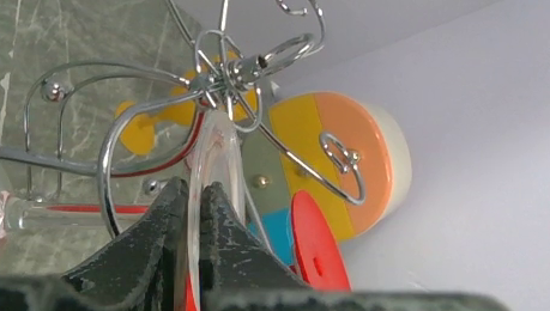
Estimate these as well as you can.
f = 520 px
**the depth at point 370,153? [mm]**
759 millimeters

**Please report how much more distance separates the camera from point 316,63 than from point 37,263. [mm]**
594 millimeters

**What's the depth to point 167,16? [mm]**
820 millimeters

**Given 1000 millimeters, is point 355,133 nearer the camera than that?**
yes

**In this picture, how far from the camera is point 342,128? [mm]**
772 millimeters

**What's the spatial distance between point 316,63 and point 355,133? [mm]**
357 millimeters

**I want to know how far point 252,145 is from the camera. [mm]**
835 millimeters

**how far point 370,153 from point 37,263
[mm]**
468 millimeters

